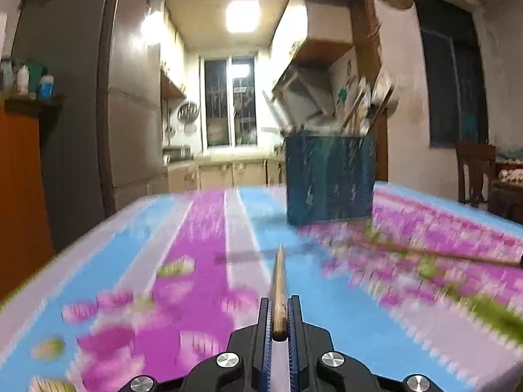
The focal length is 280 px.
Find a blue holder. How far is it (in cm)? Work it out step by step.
Position in the image: (330, 171)
Endpoints: (329, 135), (331, 220)
Apparent span = sqrt((331 - 329)^2 + (220 - 135)^2) = 85 px
Actual span: about 12.6 cm
Depth = focal length * actual span / apparent span = 280 * 12.6 / 85 = 41.5 cm
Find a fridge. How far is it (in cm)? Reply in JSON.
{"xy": [105, 97], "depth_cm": 73.0}
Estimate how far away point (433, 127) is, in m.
1.658
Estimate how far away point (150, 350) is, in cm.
15.9
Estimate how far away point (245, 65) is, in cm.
337.0
